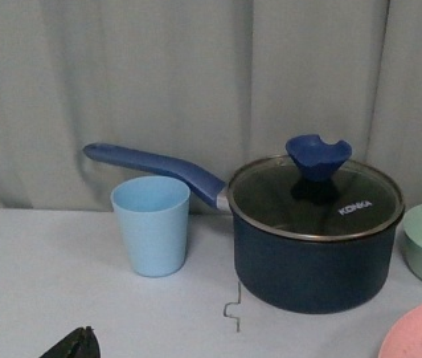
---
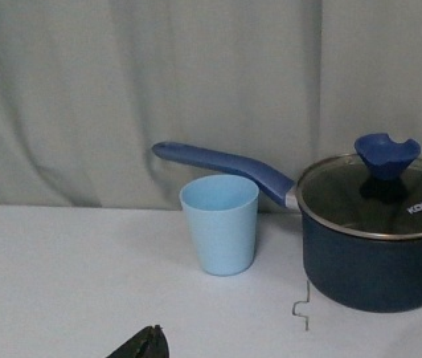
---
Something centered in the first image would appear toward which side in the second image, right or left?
Right
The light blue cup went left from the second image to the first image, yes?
Yes
